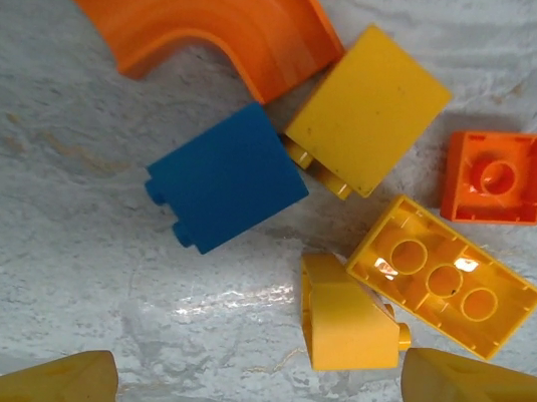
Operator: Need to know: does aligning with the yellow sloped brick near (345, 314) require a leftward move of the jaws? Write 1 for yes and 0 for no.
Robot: 0
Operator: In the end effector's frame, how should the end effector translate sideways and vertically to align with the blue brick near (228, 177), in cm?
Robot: left by 0.9; up by 3.4
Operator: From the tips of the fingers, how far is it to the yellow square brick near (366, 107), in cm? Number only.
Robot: 7.8
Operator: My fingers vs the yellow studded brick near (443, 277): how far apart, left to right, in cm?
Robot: right by 6.5
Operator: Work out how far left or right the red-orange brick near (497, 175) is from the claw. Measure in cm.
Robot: right by 8.6
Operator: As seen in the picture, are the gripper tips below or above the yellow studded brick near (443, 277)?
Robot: below
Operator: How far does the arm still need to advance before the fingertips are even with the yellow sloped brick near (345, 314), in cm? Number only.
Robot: 3.3
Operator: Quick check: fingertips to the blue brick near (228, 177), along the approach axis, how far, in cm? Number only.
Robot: 4.2
